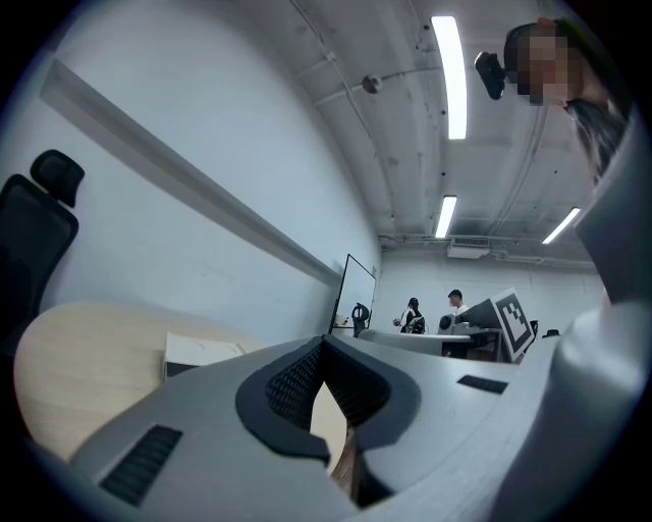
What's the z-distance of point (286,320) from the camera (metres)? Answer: 1.39m
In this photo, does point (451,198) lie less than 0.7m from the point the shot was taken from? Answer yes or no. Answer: no
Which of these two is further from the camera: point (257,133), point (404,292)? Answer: point (404,292)
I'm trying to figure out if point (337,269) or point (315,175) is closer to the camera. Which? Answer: point (315,175)
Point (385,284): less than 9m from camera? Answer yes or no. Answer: yes
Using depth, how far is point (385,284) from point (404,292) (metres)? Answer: 0.53m
